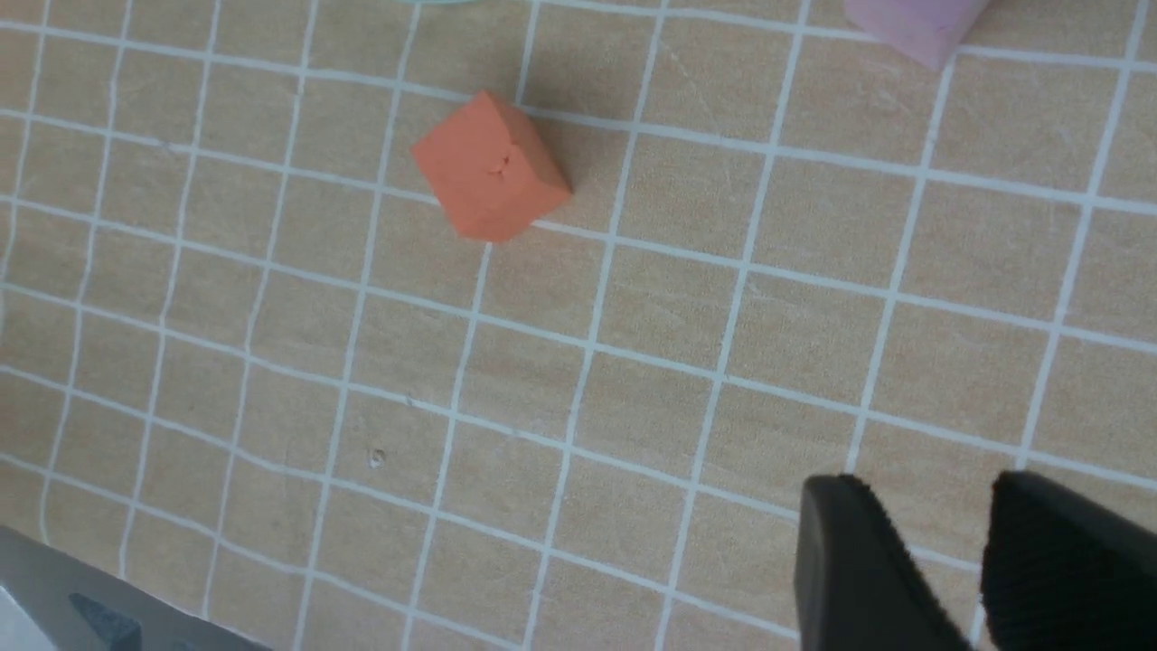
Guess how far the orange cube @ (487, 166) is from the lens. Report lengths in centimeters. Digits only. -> 27.4
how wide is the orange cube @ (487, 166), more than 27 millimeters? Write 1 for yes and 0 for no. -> 1
